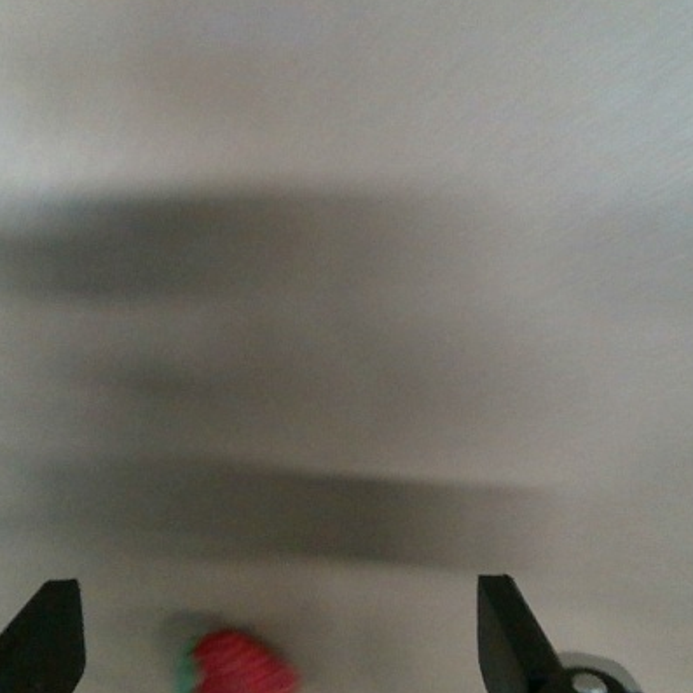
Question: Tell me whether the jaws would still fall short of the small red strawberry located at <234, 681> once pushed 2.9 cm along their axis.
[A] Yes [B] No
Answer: [A] Yes

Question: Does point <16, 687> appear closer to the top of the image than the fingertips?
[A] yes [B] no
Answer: [B] no

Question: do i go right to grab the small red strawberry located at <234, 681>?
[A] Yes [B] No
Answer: [B] No

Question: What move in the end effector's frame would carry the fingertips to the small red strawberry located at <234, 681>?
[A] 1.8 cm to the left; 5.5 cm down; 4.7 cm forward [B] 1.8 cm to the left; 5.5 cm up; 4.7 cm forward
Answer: [A] 1.8 cm to the left; 5.5 cm down; 4.7 cm forward

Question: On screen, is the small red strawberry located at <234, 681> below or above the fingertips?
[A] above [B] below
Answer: [B] below

